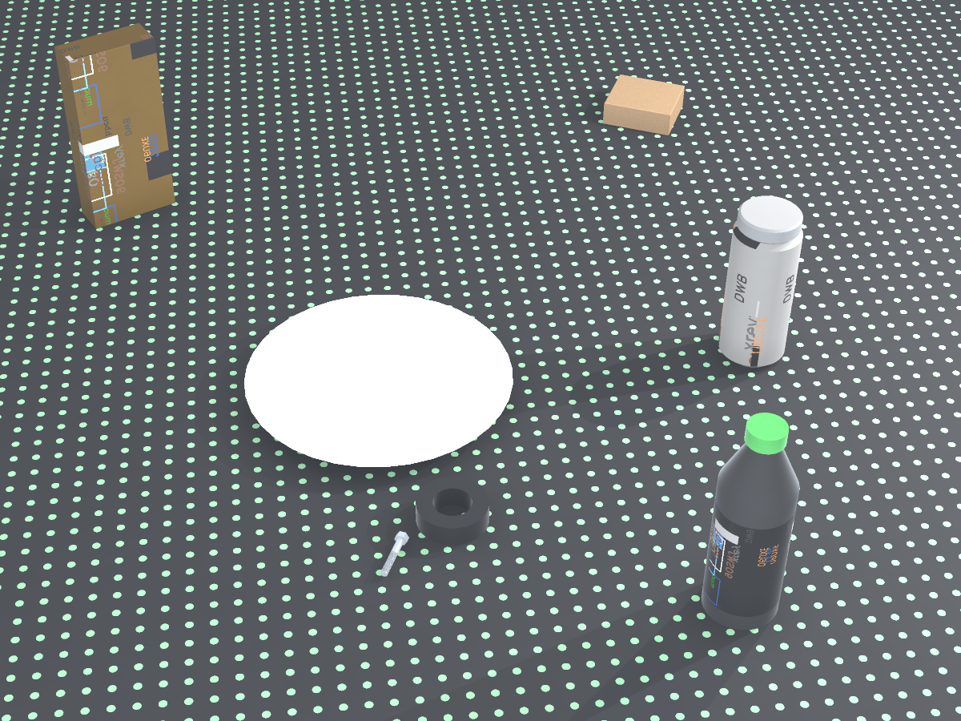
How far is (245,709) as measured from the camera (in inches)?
47.68

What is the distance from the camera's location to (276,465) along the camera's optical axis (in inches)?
55.54

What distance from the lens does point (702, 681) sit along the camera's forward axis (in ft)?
4.055

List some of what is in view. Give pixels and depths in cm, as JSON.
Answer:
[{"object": "bolt", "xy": [391, 559], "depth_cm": 131.8}, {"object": "box", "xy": [643, 104], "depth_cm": 182.2}]

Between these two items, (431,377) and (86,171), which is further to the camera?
(86,171)

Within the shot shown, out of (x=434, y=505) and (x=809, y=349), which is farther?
(x=809, y=349)

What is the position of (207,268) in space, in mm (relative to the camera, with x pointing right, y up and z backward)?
(-265, 89, -1626)

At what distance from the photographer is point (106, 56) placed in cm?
157.4

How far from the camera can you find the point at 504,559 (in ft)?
4.362

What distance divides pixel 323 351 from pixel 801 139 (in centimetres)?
62.1

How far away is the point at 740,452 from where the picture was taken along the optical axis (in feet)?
3.939

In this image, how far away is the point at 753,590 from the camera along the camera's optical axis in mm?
1247

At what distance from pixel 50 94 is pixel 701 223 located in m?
0.747

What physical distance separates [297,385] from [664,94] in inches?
23.56

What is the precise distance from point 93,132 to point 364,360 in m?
0.361

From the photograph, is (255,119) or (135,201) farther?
(255,119)

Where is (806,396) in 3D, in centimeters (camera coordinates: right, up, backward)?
(29.0, -3.2, -148.8)

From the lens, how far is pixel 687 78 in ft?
6.298
